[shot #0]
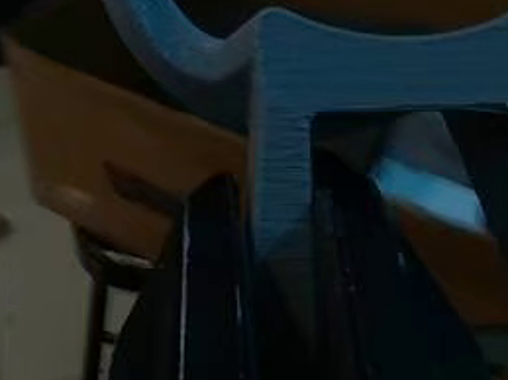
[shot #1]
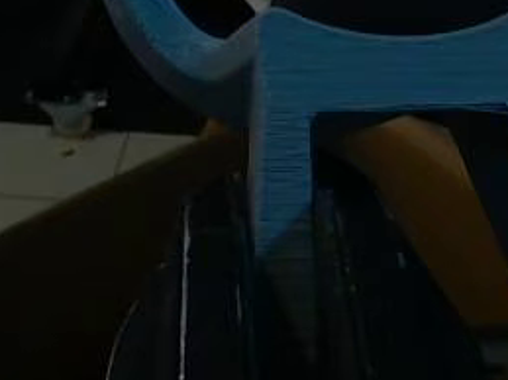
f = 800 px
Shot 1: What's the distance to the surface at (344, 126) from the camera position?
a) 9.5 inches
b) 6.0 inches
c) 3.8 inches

c) 3.8 inches

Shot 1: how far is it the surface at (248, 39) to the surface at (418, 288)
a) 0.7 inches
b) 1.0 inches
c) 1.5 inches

c) 1.5 inches

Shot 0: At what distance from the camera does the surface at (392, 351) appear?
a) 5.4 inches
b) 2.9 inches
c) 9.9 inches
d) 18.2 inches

b) 2.9 inches

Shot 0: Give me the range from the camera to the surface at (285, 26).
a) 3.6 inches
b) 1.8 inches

a) 3.6 inches

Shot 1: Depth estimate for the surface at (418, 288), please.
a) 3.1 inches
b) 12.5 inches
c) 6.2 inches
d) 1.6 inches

a) 3.1 inches

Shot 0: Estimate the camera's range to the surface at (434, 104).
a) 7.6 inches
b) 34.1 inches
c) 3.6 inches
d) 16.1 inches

c) 3.6 inches

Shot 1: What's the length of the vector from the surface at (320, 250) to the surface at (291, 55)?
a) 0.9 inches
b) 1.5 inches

a) 0.9 inches

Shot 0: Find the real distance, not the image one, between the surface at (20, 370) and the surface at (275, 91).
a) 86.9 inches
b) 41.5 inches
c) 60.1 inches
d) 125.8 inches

b) 41.5 inches

